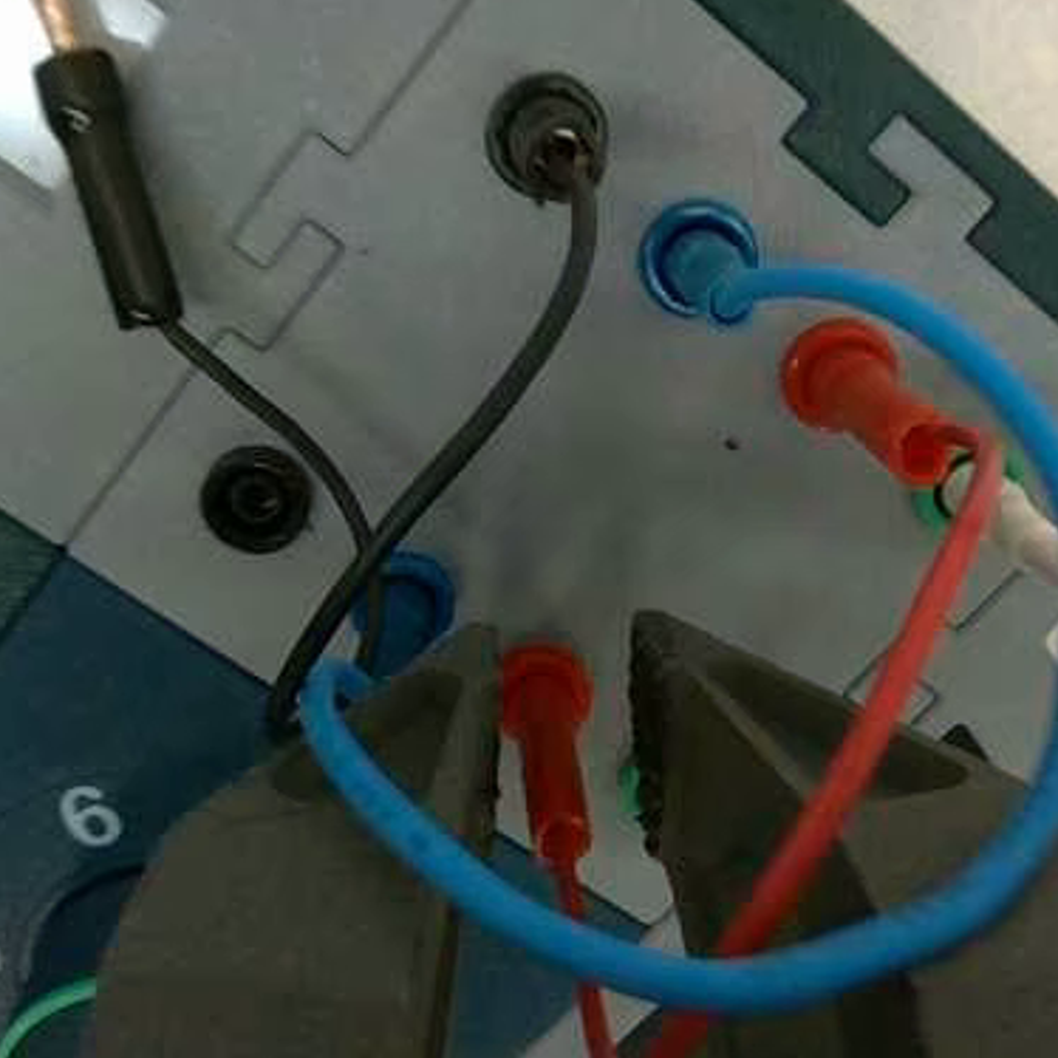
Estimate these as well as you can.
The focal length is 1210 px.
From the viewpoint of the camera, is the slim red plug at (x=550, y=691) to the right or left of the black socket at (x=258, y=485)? right
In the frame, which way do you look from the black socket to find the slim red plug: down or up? down
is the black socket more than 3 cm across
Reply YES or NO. NO
